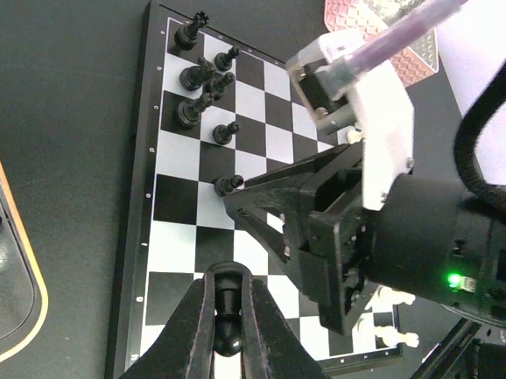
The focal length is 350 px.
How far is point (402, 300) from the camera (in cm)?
32.2
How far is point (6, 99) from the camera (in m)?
0.203
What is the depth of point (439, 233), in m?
0.137
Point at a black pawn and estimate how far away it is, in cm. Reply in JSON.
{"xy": [222, 132], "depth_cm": 25.4}
